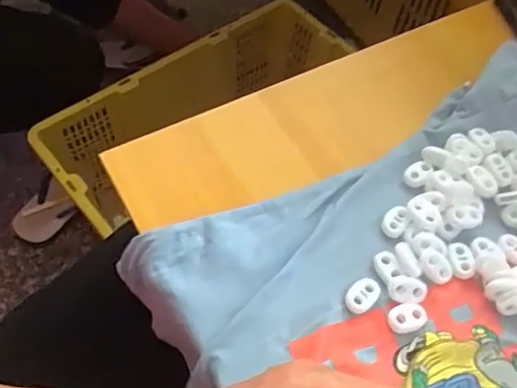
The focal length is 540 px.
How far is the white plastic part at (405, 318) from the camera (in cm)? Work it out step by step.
Edge pixels: (387, 318), (428, 318)
Real span ≈ 2.3 cm
Apparent span = 428 - 387 = 41 px
Depth = focal length · real span / apparent span = 540 · 2.3 / 41 = 30.3 cm
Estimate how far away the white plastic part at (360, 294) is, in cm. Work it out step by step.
Edge pixels: (375, 280), (349, 310)
Real span ≈ 2.3 cm
Apparent span = √((375 - 349)² + (310 - 280)²) = 40 px
Depth = focal length · real span / apparent span = 540 · 2.3 / 40 = 31.1 cm
